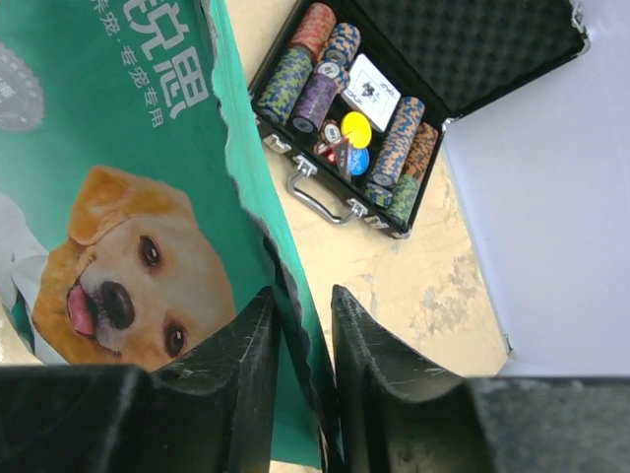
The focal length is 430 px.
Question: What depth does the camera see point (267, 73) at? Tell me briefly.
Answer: Maybe 49.3 cm.

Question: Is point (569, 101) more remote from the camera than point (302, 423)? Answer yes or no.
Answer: yes

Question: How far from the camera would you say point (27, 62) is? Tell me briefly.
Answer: Estimated at 17.3 cm.

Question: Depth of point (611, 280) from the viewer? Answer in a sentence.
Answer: The depth is 65.8 cm.

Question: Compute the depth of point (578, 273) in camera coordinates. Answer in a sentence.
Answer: That's 69.2 cm.

